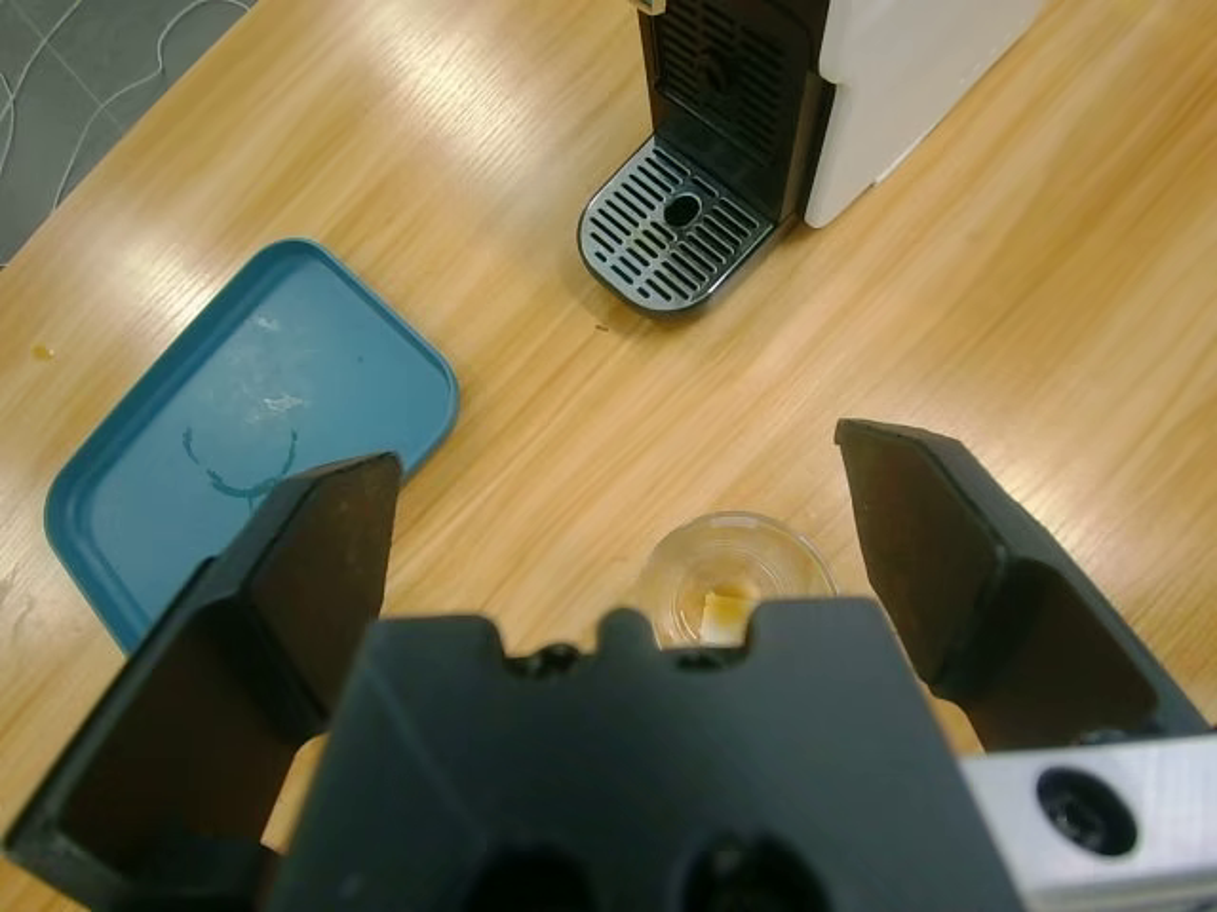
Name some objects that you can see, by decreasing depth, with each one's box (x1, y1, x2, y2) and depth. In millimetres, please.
blue plastic tray: [46, 239, 458, 652]; 332 mm
black coffee machine: [578, 0, 1042, 314]; 223 mm

